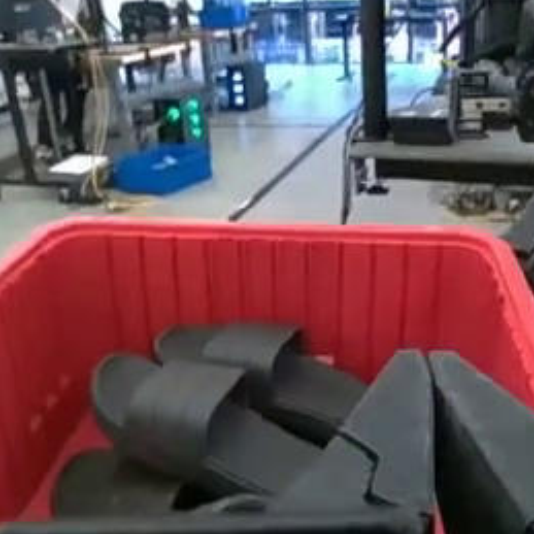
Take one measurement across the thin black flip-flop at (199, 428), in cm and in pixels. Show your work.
Real size ≈ 9.0 cm
Edges: (177, 478), (227, 367)
Apparent size = √((227 - 177)² + (478 - 367)²) = 122 px
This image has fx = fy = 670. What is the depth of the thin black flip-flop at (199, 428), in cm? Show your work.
Distance from the camera = focal length · real size / apparent size = 670 · 9.0 / 122 = 49.4 cm
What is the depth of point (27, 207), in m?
4.082
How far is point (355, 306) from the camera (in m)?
0.625
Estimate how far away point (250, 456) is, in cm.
51.1
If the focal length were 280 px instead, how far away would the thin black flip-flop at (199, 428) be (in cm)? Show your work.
Distance from the camera = focal length · real size / apparent size = 280 · 9.0 / 122 = 20.7 cm
